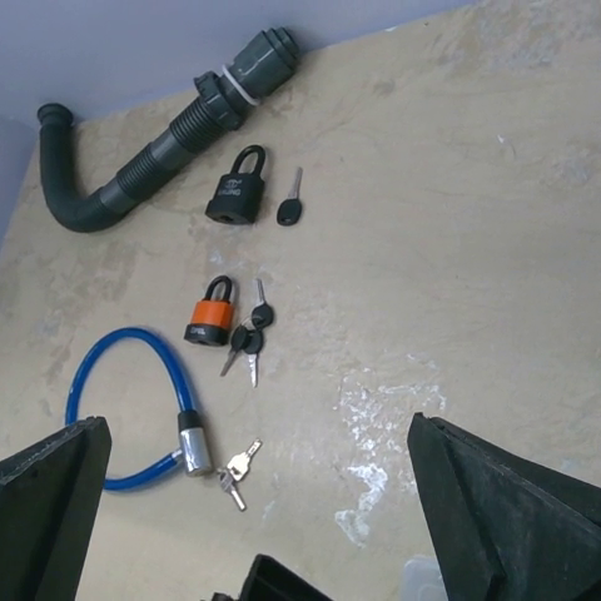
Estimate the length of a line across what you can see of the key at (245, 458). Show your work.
Actual size ≈ 4.1 cm
Edges: (230, 474), (261, 443)
Size in the image = √((261 − 230)² + (474 − 443)²) = 44 px
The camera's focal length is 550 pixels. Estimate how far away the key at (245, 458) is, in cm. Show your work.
Distance from the camera = focal length × actual size / size in the image = 550 × 4.1 / 44 = 51.2 cm
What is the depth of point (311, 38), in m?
0.577
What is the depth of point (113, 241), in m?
0.719
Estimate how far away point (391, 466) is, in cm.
40.3
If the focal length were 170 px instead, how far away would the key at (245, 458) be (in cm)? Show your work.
Distance from the camera = focal length × actual size / size in the image = 170 × 4.1 / 44 = 15.8 cm
